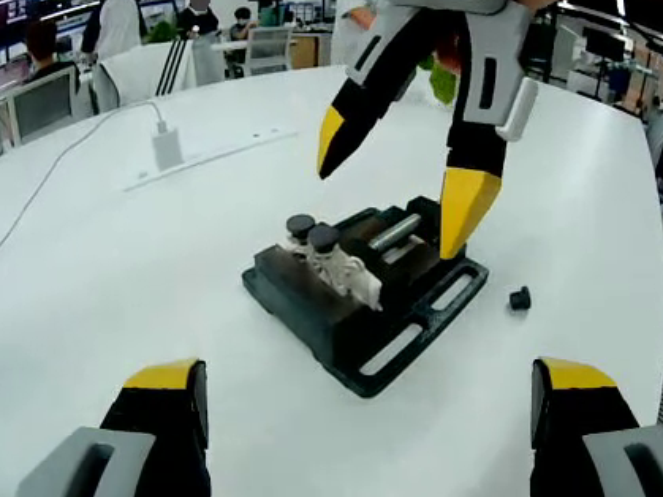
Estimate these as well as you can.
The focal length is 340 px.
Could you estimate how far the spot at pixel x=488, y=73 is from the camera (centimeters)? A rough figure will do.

12

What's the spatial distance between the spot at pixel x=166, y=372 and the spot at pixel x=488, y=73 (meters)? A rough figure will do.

0.17

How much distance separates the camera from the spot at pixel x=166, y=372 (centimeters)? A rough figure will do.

9

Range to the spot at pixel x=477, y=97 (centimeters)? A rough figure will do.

13

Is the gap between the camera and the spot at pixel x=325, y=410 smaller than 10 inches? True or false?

True.

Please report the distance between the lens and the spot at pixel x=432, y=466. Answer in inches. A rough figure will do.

6

